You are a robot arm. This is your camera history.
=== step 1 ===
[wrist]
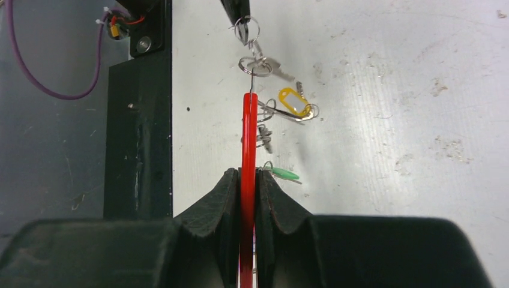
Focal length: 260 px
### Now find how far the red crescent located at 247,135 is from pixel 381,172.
9.1 inches

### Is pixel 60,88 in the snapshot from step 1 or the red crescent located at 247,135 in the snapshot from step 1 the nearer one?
the red crescent located at 247,135 in the snapshot from step 1

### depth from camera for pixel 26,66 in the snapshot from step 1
22.5 inches

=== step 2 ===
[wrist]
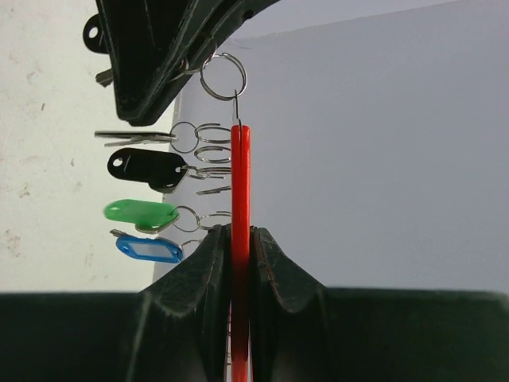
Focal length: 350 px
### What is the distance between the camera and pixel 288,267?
3.8 inches

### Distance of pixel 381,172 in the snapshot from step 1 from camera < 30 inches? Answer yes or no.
yes

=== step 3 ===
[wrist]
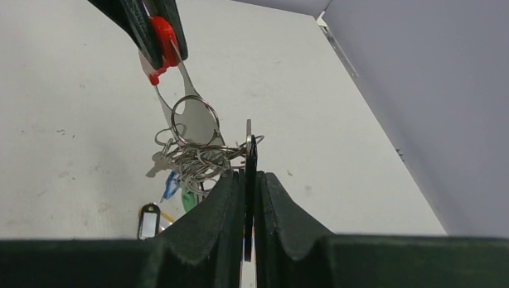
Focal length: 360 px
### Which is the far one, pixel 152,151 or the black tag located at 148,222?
pixel 152,151

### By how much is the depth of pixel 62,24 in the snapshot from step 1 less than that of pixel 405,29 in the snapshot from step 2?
9.3 inches

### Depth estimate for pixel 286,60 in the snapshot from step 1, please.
13.8 inches

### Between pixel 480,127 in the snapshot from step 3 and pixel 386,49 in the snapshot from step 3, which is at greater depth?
pixel 386,49 in the snapshot from step 3

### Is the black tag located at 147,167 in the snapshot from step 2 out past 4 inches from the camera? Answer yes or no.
yes

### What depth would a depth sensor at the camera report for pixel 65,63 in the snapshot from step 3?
19.7 inches

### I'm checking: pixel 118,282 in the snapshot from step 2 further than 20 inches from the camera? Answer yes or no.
yes

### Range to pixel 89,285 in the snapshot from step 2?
22.0 inches

